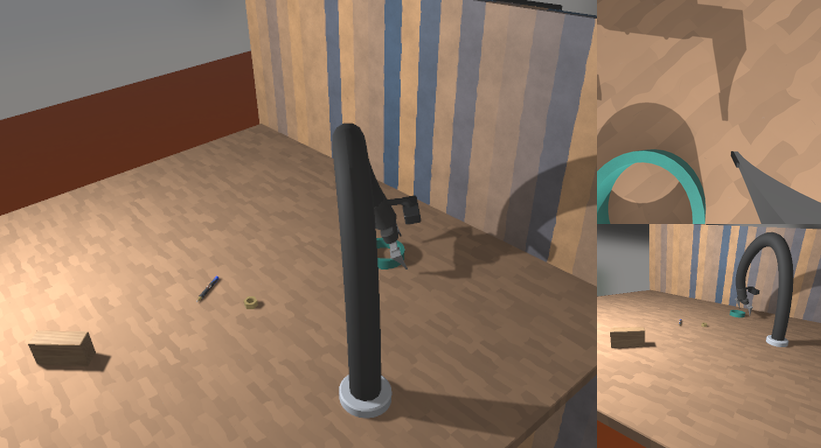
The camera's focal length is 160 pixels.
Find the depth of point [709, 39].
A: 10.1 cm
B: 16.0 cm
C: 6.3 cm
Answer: B
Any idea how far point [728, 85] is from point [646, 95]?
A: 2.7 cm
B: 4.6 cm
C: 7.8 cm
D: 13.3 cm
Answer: C
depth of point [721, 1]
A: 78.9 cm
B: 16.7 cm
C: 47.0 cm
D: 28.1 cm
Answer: B
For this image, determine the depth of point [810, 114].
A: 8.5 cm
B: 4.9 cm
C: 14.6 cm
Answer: C
